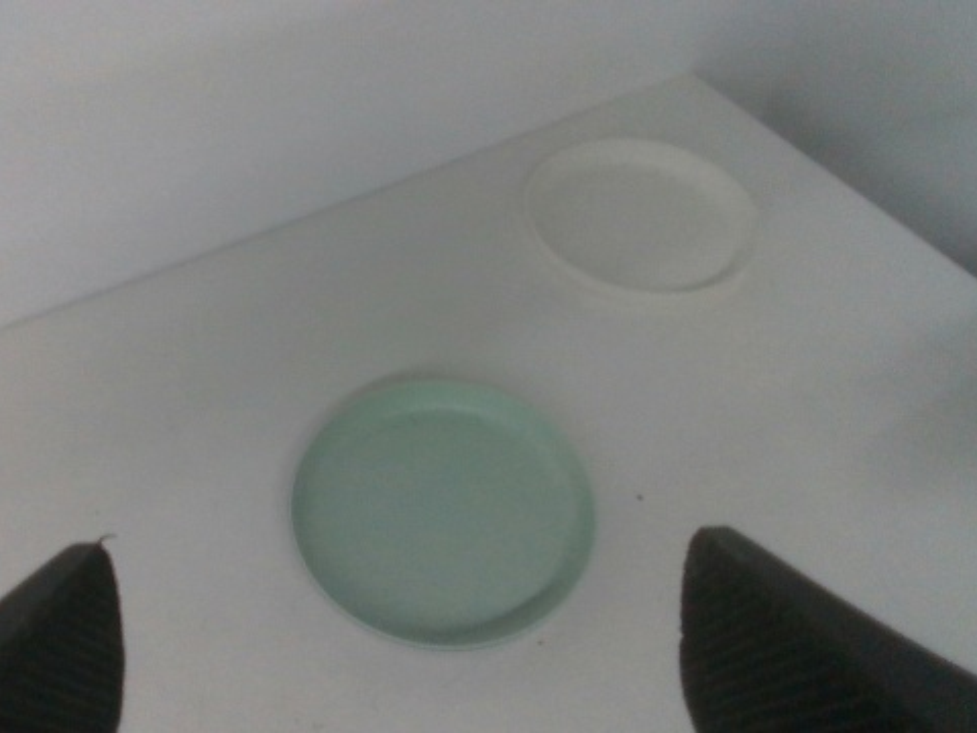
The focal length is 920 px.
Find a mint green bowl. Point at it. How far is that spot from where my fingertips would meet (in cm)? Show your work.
Where the fingertips would meet: at (402, 607), depth ≈ 11.9 cm
Mint green bowl: at (442, 505), depth ≈ 58.6 cm
Forward = object depth − fingertip depth = 58.6 − 11.9 = 46.7 cm
Right of the fingertips ≈ 4.1 cm
Down from the fingertips ≈ 5.7 cm
Total distance = √(forward² + right² + down²) = √(46.7² + 4.1² + 5.7²) = 47.2 cm
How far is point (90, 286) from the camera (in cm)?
69.8
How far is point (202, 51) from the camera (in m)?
0.608
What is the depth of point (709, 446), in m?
0.622
